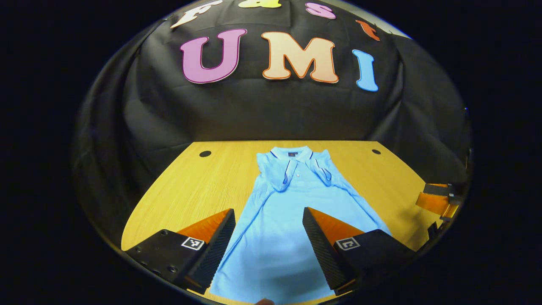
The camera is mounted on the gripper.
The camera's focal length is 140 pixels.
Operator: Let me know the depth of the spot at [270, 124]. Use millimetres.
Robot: ~596 mm
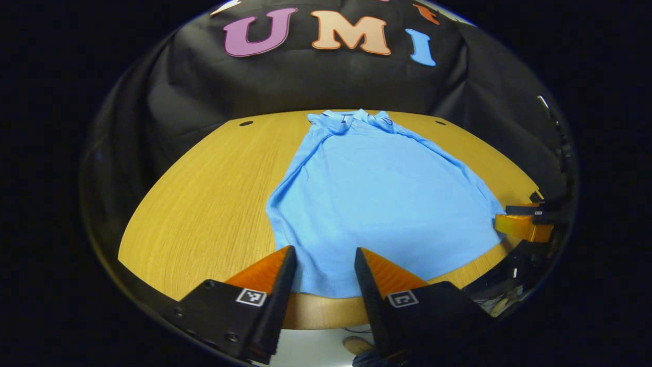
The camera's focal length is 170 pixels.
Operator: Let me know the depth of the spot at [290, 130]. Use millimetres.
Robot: ~434 mm
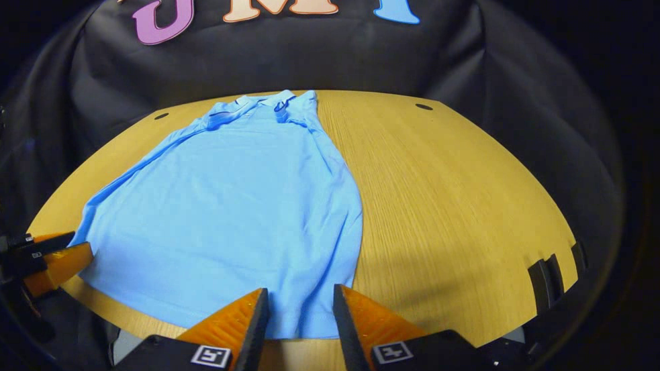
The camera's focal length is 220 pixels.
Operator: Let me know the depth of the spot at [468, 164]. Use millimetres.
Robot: ~315 mm
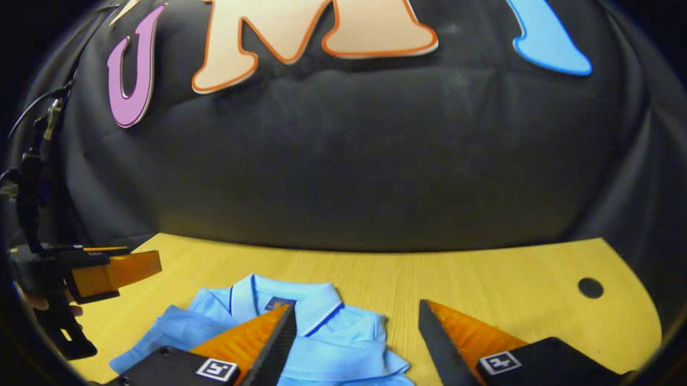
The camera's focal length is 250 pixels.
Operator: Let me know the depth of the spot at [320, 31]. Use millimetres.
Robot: ~247 mm
